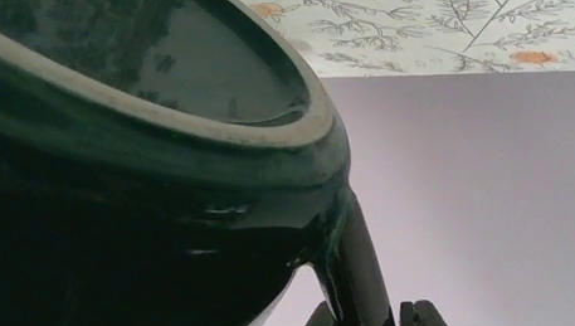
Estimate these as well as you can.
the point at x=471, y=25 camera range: 8.7 in
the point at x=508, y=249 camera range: 13.3 in
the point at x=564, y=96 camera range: 12.9 in
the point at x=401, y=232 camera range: 14.7 in
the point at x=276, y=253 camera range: 3.5 in
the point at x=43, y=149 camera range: 3.0 in
